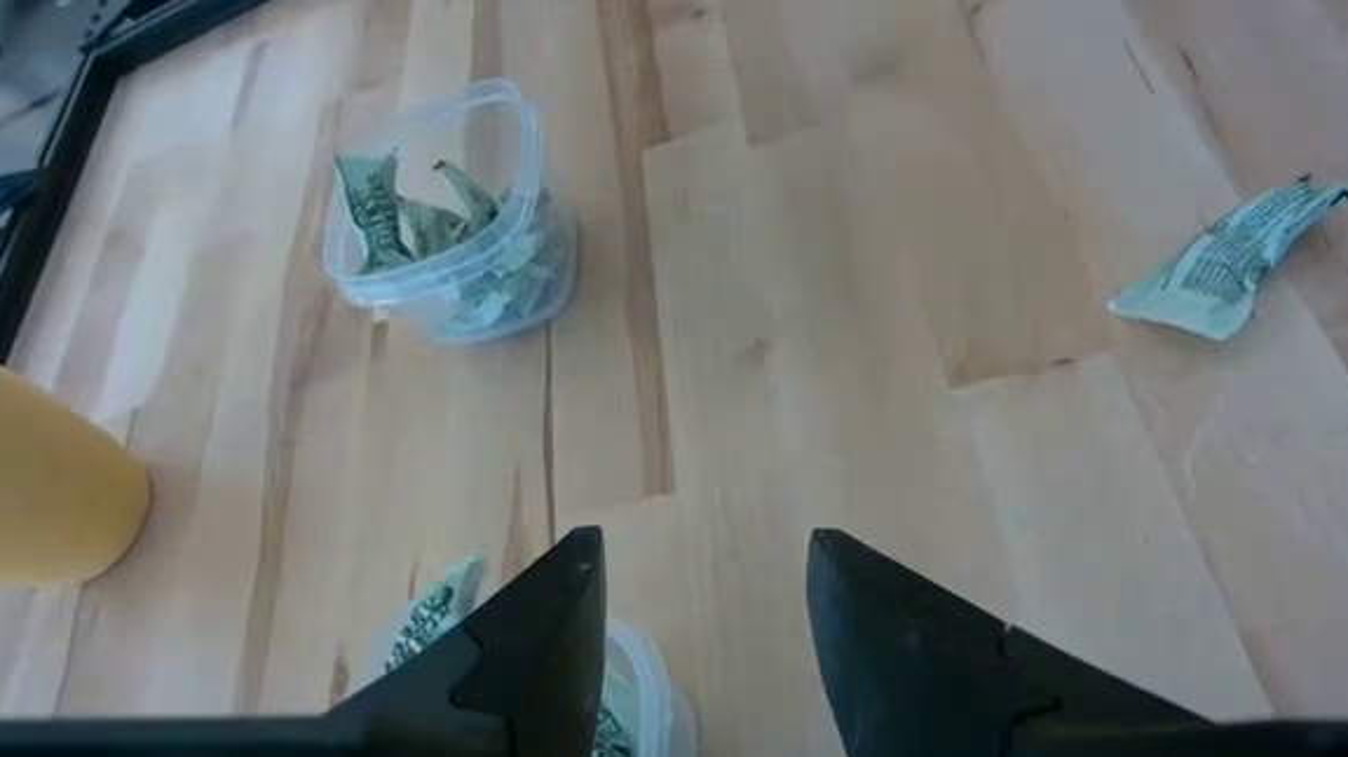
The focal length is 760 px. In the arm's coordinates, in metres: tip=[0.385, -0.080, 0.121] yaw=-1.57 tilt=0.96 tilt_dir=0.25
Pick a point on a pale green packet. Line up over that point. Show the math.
Pale green packet: at (1199, 296)
Spot straight below the gripper: (822, 719)
Offset right in the picture ≈ 0.115 m
Offset up in the picture ≈ 0.095 m
Picture right, in the arm's axes = (cos(yaw), sin(yaw)) = (cos(-1.57), sin(-1.57)) = (0.001, -1.000)
Picture up, in the arm's axes = (-sin(yaw), cos(yaw)) = (1.000, 0.001)
Move = offset right * picture right + offset up * picture up = 0.115 * (0.001, -1.000) + 0.095 * (1.000, 0.001) = (0.095, -0.115) m
Goal = tip + move = (0.385, -0.080) + (0.095, -0.115) = (0.480, -0.195) m
Distance to move = sqrt(0.095^2 + (-0.115)^2) = 0.149 m
Lined up already (within 0.02 m)? 0.149 >= 0.02, so no
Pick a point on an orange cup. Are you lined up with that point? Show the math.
Orange cup: at (15, 490)
Spot straight below the gripper: (822, 719)
Offset right in the picture ≈ -0.278 m
Offset up in the picture ≈ 0.089 m
Picture right, in the arm's axes = (cos(yaw), sin(yaw)) = (cos(-1.57), sin(-1.57)) = (0.001, -1.000)
Picture up, in the arm's axes = (-sin(yaw), cos(yaw)) = (1.000, 0.001)
Move = offset right * picture right + offset up * picture up = -0.278 * (0.001, -1.000) + 0.089 * (1.000, 0.001) = (0.089, 0.278) m
Goal = tip + move = (0.385, -0.080) + (0.089, 0.278) = (0.474, 0.198) m
Distance to move = sqrt(0.089^2 + 0.278^2) = 0.292 m
Lined up (within 0.02 m)? 0.292 >= 0.02, so no
